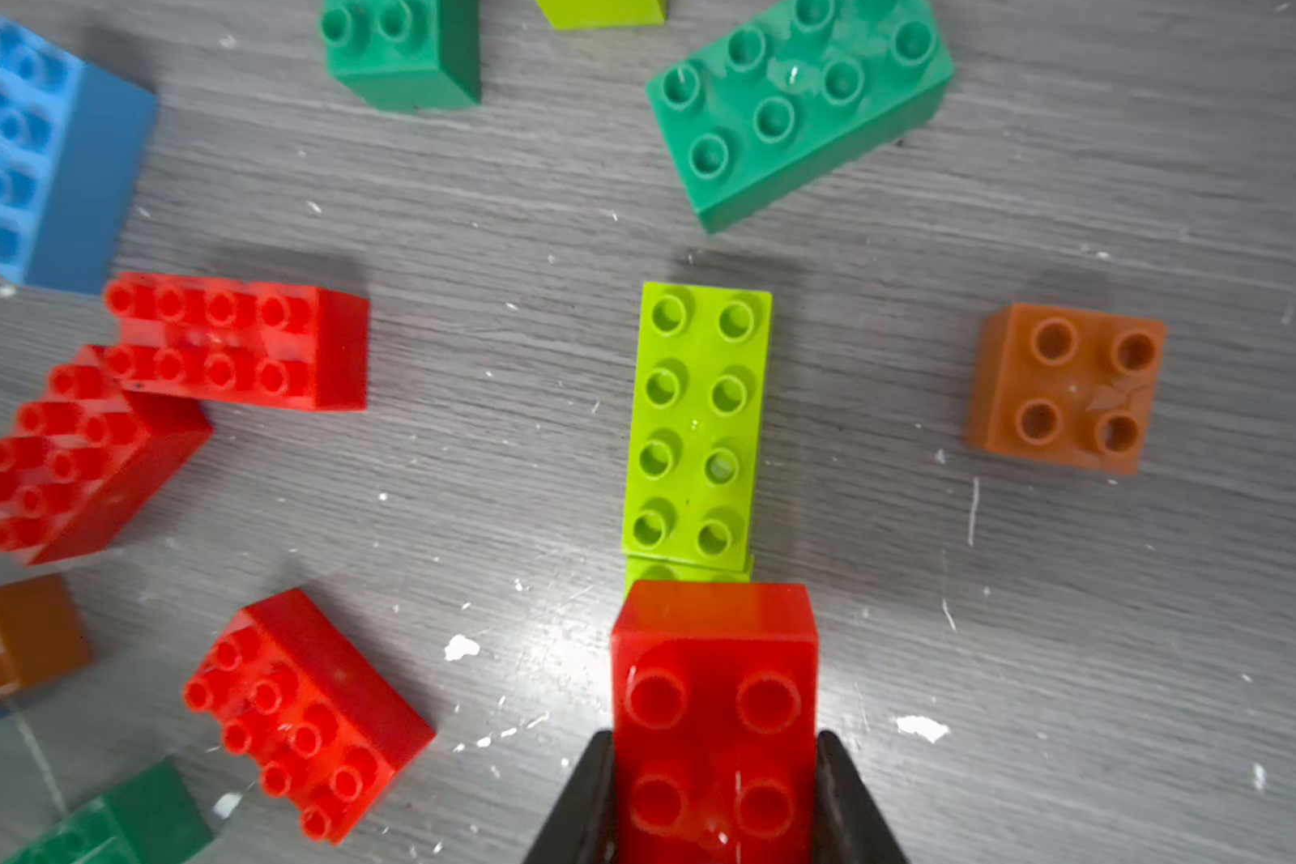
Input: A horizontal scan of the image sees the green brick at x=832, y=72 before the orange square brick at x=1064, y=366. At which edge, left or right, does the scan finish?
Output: right
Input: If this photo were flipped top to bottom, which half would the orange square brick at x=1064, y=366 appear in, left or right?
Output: right
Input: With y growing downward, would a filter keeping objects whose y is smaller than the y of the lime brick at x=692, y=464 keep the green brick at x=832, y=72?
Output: yes
